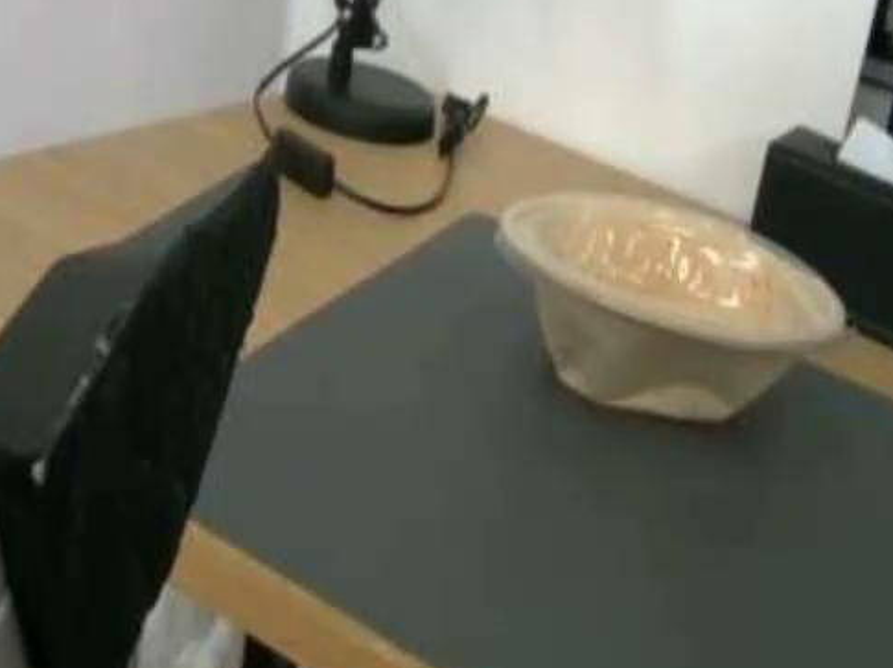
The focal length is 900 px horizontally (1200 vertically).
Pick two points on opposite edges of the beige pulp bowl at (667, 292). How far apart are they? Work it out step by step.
True span ≈ 12.2 cm
Opposite edges: (644, 410), (684, 210)
Span in pixels = √((684 - 644)² + (410 - 210)²) = 204 px
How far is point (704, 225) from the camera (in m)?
0.606
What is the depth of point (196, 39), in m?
1.123
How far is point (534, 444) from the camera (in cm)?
49.2
